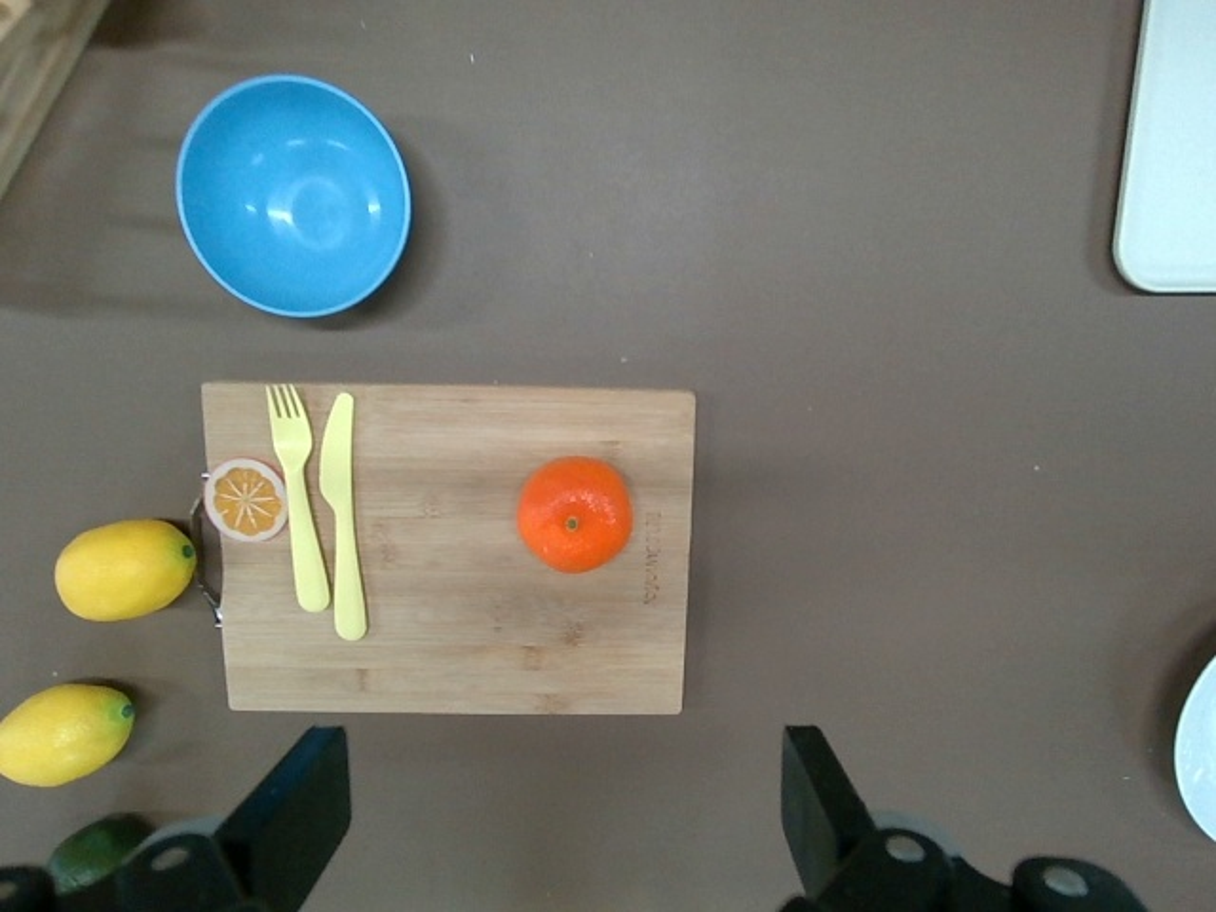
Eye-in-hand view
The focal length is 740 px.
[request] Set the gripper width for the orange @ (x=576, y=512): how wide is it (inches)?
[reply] approximately 2.8 inches
